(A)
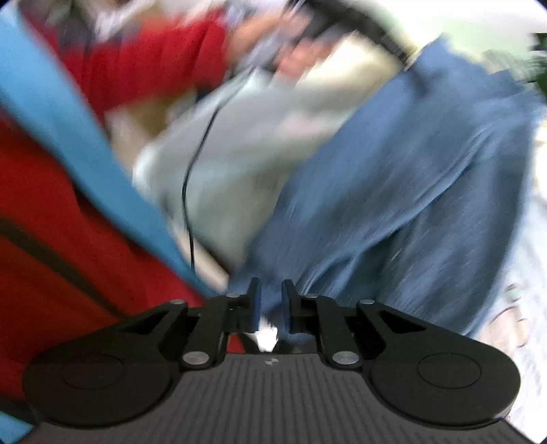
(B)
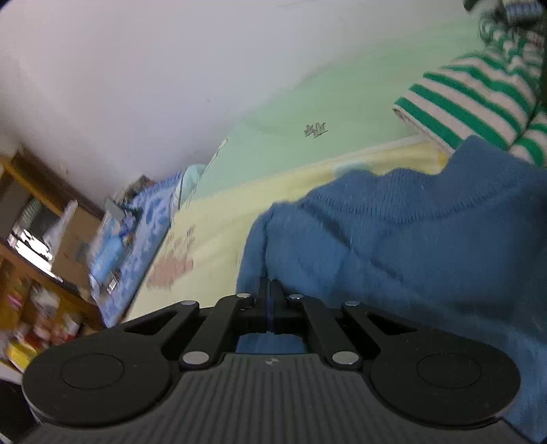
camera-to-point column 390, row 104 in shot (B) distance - 199 mm.
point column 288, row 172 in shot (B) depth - 246 mm.
